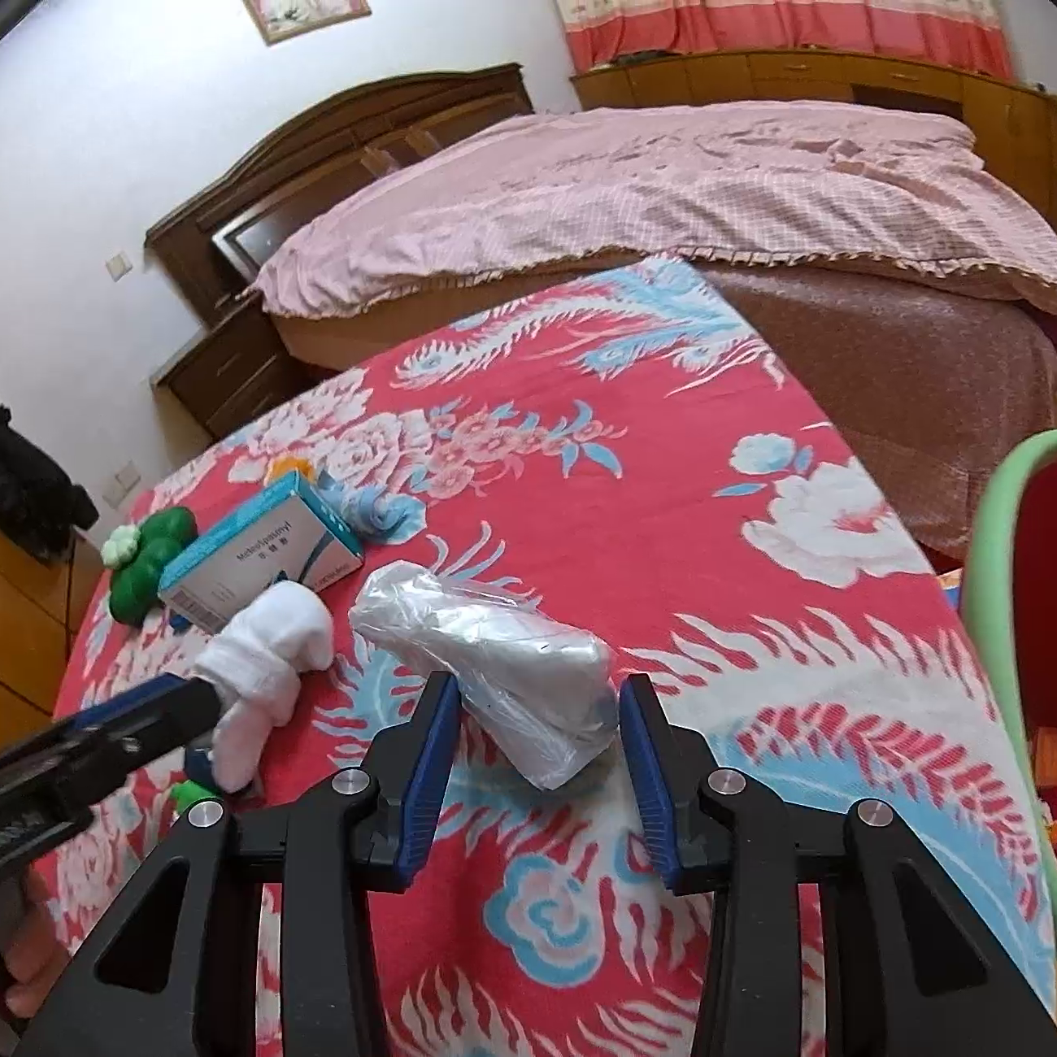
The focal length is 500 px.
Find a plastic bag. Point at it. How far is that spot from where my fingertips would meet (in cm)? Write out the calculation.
Where the fingertips would meet: at (548, 695), depth ≈ 12.9 cm
Plastic bag: at (535, 676), depth ≈ 10.7 cm
Ahead = object depth - fingertip depth = 10.7 - 12.9 = -2.2 cm
Right of the fingertips ≈ -0.3 cm
Down from the fingertips ≈ -1.0 cm
Total distance = √(ahead² + right² + down²) = √((-2.2)² + (-0.3)² + (-1.0)²) = 2.4 cm
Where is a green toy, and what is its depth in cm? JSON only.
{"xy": [137, 555], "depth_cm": 26.6}
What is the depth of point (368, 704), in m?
0.165
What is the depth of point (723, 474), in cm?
17.4
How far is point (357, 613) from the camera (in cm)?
12.9
